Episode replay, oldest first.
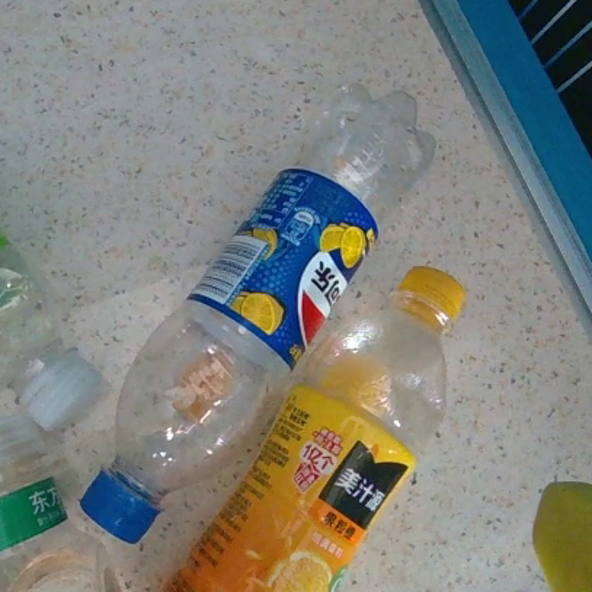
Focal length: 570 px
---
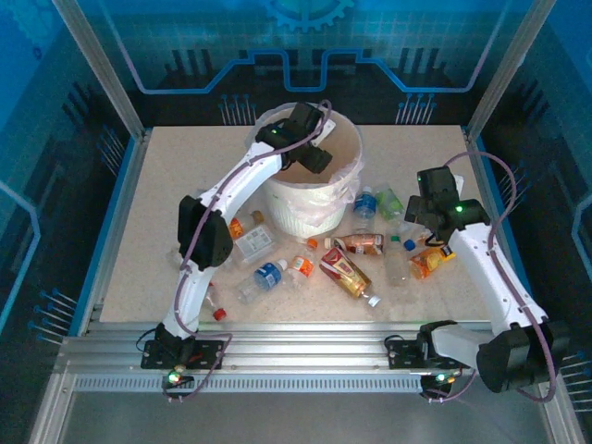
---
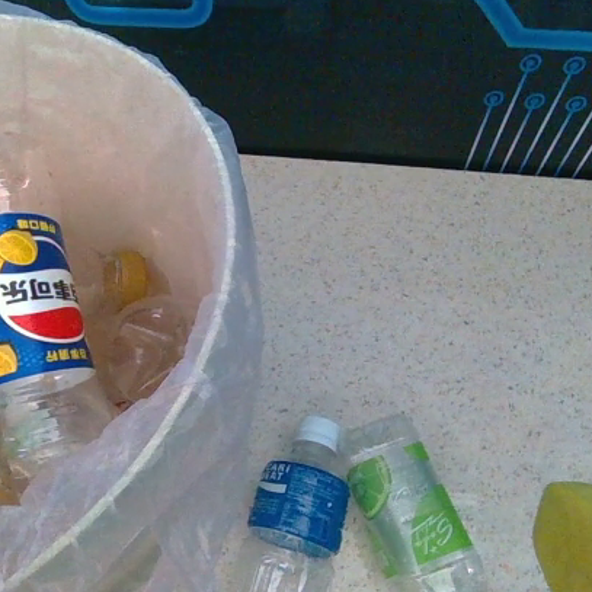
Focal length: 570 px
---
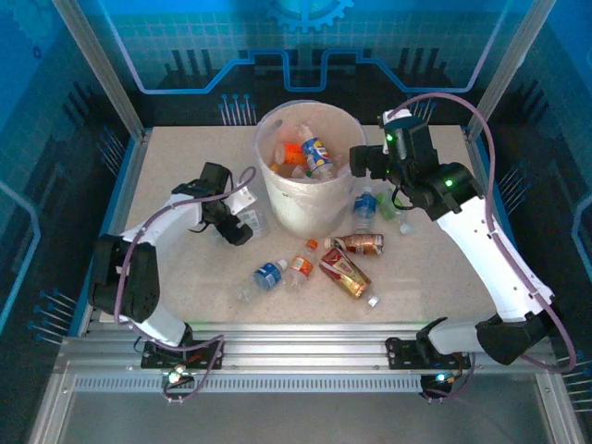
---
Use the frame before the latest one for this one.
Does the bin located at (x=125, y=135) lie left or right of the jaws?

left

